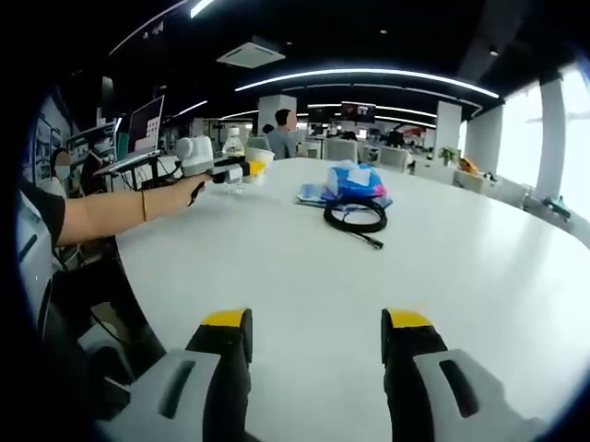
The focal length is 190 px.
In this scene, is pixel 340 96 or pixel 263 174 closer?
pixel 263 174

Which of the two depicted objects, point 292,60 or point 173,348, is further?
point 292,60

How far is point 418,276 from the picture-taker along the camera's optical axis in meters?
0.22

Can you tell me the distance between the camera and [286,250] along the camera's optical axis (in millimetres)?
276

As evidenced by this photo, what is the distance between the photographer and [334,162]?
3.755 ft

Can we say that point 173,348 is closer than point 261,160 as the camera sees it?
Yes

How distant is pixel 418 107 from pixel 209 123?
6.13m

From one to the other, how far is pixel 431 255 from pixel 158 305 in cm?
38.3

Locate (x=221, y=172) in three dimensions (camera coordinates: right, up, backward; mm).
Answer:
(-176, 103, -346)

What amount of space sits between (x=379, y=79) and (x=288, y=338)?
5.39 meters

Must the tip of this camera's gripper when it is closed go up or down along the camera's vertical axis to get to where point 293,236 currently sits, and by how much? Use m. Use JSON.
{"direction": "up", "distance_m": 0.037}

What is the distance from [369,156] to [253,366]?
3.17 meters

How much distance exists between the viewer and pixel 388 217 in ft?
1.30

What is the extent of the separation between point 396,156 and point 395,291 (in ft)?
9.43

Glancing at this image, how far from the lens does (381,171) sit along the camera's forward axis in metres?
0.97

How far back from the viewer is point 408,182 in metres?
0.78

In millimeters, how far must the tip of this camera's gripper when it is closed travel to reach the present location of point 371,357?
68

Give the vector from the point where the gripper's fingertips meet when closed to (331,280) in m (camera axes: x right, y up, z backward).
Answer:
(0.012, -0.010, -0.093)

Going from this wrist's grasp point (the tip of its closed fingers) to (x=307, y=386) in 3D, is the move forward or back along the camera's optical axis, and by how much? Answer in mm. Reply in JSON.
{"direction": "back", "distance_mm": 21}

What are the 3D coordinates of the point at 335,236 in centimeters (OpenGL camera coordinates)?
(3.9, -1.9, -31.8)

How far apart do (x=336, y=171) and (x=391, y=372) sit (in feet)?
1.45

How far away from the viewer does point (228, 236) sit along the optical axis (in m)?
0.30

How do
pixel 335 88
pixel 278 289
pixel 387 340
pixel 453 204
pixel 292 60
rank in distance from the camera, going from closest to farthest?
pixel 387 340 → pixel 278 289 → pixel 453 204 → pixel 292 60 → pixel 335 88

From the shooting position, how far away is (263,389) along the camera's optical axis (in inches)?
3.99

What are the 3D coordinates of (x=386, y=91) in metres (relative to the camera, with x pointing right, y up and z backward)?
(2.107, 3.716, -4.207)

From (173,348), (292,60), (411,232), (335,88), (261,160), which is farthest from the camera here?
(335,88)

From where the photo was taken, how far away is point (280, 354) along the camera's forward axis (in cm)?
13.3
